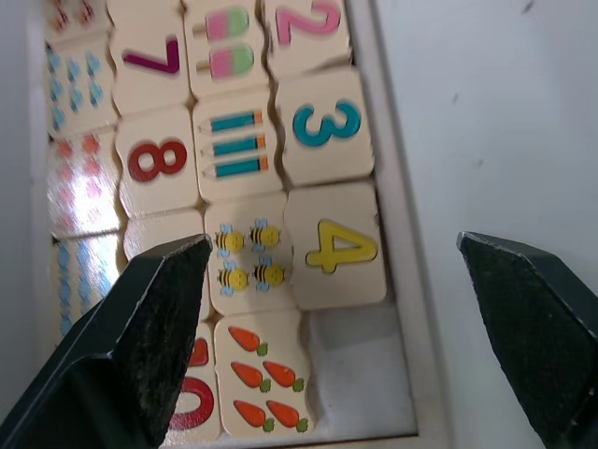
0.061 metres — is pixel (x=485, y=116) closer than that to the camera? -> No.
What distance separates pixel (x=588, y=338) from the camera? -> 0.059 metres.
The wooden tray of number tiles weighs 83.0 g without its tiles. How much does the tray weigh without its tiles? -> 83.0 g
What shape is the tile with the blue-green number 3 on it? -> Roughly square with wavy sides
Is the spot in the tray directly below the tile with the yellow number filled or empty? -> That spot is empty.
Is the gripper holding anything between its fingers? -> No, the gripper's fingers are open with nothing held between them.
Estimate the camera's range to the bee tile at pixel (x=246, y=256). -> 0.113 metres.
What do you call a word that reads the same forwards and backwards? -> It is called a palindrome.
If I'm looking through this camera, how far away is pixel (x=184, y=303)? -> 0.083 metres.
